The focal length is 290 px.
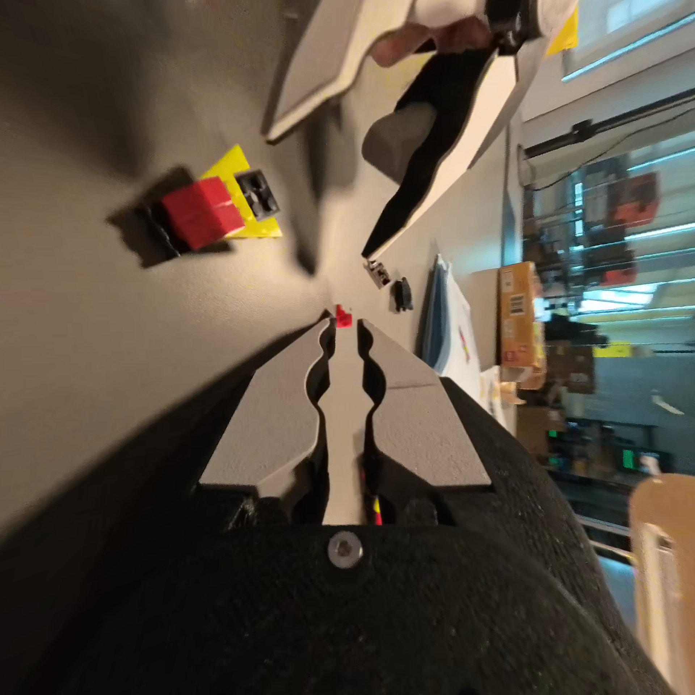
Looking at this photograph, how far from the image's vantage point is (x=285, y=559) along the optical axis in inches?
1.93

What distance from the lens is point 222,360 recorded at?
0.11 m

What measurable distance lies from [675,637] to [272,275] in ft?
1.57

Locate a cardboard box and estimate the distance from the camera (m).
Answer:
(519, 319), 0.435 m

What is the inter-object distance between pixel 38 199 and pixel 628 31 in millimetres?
3806

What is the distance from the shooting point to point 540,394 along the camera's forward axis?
2477mm

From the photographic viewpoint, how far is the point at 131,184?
0.289ft

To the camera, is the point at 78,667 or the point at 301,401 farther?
the point at 301,401

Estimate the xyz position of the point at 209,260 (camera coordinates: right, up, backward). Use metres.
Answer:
(-0.050, 0.032, -0.106)

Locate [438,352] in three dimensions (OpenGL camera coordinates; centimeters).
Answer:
(7.6, -0.4, -24.1)

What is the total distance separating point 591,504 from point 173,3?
512.7cm

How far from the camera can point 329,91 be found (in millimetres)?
83

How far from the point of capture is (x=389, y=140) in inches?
5.92

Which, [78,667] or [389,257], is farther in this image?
[389,257]

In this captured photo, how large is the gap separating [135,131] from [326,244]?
0.09m

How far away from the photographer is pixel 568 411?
180.16 inches

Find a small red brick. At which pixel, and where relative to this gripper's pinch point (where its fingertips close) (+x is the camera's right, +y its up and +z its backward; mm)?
(343, 317), offset (-2, 2, 1)

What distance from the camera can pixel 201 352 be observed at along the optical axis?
103mm

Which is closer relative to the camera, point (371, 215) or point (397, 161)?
point (397, 161)
